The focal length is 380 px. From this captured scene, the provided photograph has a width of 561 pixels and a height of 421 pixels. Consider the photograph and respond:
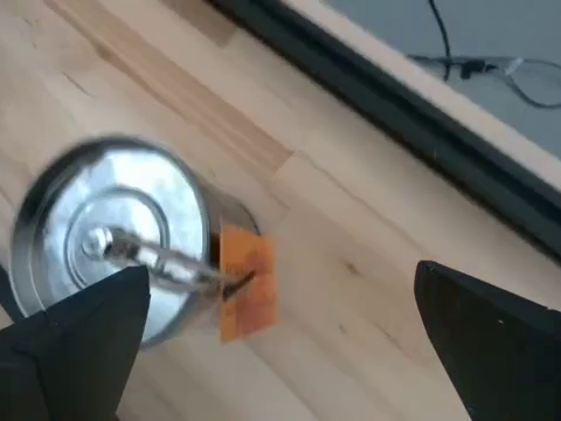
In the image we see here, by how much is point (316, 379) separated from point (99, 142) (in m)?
0.150

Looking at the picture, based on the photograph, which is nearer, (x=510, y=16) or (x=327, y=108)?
(x=327, y=108)

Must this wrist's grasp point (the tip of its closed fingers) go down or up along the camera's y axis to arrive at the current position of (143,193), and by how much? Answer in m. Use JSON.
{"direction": "up", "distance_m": 0.025}

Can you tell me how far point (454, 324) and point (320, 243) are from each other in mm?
113

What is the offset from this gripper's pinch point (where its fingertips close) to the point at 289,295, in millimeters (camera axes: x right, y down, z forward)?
(3, 25, 90)

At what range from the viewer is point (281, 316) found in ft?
0.651

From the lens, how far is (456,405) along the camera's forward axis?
18.2cm

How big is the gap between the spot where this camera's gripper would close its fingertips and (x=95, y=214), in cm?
7.4

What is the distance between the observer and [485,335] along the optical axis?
8.2 cm

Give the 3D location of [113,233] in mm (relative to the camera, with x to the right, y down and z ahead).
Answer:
(-54, 7, 118)

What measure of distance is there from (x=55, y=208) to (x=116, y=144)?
0.033 meters

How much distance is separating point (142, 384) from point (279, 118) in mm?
167

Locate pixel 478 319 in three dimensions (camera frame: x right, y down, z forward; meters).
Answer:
(0.042, 0.023, 0.084)

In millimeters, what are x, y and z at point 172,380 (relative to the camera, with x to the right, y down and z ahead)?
(-59, 93, 201)

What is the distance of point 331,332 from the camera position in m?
0.195

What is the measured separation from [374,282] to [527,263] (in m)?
0.071

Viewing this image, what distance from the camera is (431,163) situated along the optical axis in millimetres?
201

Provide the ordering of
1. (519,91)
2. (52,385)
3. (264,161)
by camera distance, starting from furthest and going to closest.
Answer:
(519,91) → (264,161) → (52,385)

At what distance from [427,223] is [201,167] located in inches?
4.96

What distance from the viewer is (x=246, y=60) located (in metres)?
0.226

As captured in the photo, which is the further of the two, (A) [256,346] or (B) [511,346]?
(A) [256,346]

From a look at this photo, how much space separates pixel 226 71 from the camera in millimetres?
227

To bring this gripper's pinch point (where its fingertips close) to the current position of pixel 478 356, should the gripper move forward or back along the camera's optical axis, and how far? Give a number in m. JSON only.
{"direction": "back", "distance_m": 0.025}

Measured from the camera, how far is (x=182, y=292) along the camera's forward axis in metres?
0.124

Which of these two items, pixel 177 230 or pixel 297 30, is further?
pixel 297 30

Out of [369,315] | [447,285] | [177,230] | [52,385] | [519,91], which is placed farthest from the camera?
[519,91]

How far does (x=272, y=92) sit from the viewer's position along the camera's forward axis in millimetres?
220
